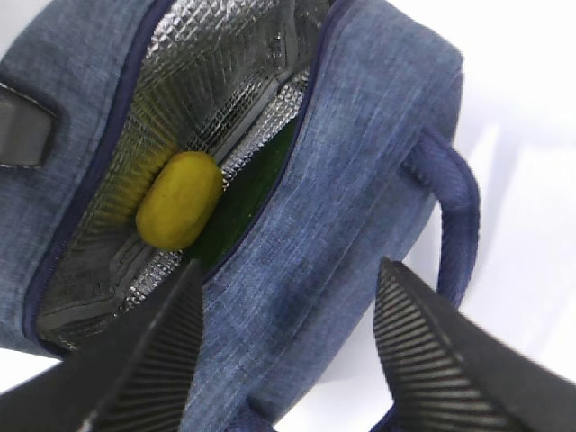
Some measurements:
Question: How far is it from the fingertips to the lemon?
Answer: 154 mm

